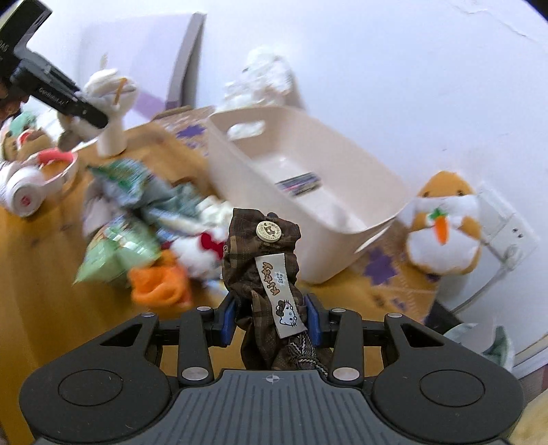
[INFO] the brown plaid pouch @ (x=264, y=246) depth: 13 centimeters
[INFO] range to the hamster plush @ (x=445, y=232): 31 centimeters
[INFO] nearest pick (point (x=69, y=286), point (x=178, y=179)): point (x=69, y=286)
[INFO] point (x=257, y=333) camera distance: 11 centimeters
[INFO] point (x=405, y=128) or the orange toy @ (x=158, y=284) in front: the orange toy @ (x=158, y=284)
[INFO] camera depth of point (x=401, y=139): 38 centimeters
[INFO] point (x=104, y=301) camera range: 25 centimeters
